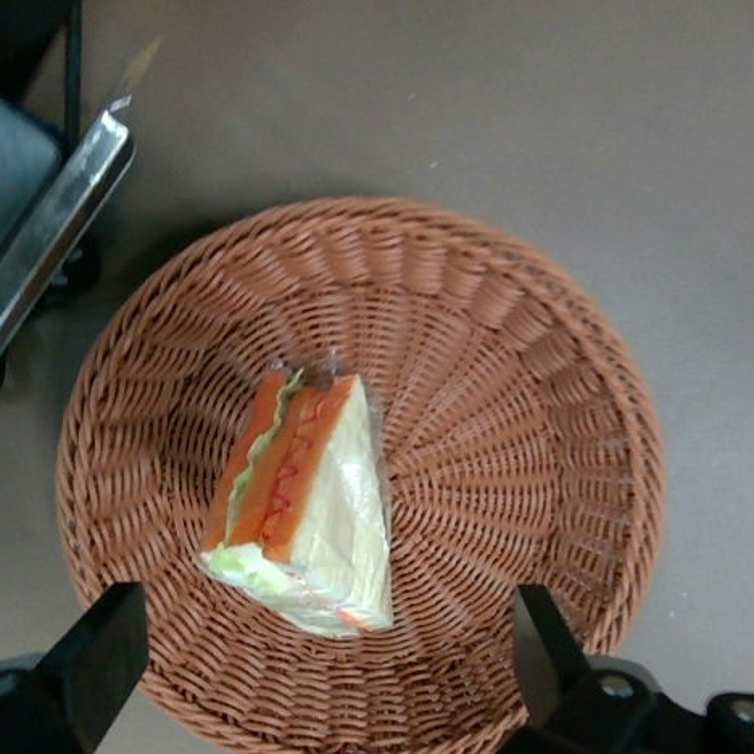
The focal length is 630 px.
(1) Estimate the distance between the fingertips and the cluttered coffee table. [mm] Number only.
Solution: not visible
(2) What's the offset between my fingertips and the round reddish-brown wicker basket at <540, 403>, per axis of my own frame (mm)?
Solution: right: 98, then up: 19, then forward: 176
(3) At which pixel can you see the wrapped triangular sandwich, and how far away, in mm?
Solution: <300, 506>, 234 mm
